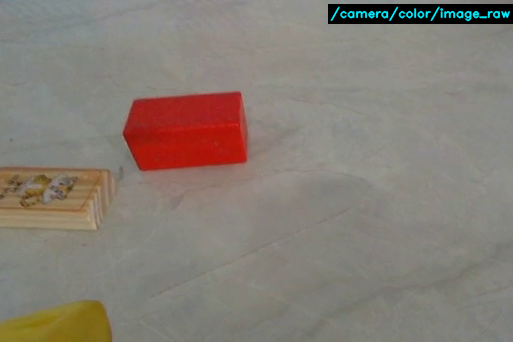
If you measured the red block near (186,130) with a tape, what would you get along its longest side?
62 mm
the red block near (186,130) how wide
38 mm
